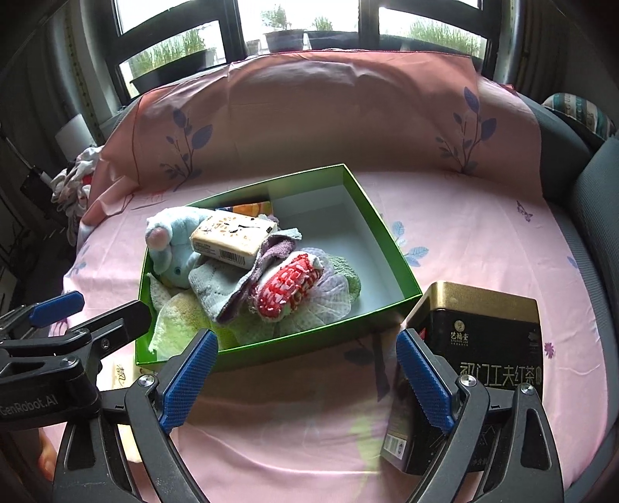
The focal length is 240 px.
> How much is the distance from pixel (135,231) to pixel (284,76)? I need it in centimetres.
Around 41.0 centimeters.
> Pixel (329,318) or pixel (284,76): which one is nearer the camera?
Pixel (329,318).
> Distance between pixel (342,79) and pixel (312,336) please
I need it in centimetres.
Around 43.9 centimeters.
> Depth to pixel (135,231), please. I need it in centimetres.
Around 36.9 centimeters.
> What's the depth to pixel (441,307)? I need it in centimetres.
Around 15.8 centimeters.
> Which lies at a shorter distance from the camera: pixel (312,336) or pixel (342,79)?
Pixel (312,336).
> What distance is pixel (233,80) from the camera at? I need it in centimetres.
Around 35.1 centimeters.
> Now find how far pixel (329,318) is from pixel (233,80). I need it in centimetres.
Around 46.4 centimeters.
